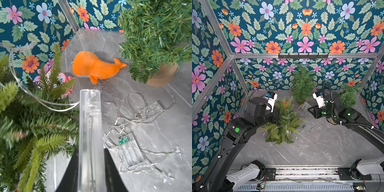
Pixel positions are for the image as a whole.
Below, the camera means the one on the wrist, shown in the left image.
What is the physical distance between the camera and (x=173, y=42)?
0.208 meters

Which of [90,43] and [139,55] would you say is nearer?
[139,55]

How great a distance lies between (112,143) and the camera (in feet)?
1.207

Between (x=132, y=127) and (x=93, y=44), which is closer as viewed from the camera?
(x=132, y=127)

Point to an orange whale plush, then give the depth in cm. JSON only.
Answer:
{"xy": [92, 66], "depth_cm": 43.4}

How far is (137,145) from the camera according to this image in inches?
13.43

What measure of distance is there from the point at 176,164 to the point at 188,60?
0.810 ft

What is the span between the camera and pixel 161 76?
35.6 cm

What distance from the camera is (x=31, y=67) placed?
618 mm

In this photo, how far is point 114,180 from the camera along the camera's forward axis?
0.060 meters

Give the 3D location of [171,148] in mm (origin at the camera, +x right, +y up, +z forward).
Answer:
(208, -134, 317)

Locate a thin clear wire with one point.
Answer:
(23, 86)

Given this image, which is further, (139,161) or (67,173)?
(139,161)

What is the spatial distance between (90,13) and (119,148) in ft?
2.037

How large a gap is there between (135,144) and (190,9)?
31.7 cm

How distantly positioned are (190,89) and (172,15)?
0.272 m

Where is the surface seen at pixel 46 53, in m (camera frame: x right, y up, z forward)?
(-0.314, 0.251, 0.659)

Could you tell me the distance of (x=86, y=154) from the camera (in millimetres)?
77

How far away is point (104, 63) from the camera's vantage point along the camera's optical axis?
44.3 centimetres
